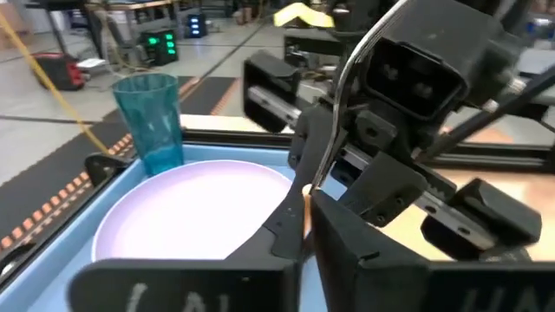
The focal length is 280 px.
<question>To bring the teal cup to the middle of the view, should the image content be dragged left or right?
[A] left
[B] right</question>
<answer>[B]</answer>
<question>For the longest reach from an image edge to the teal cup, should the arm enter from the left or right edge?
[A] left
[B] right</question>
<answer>[B]</answer>
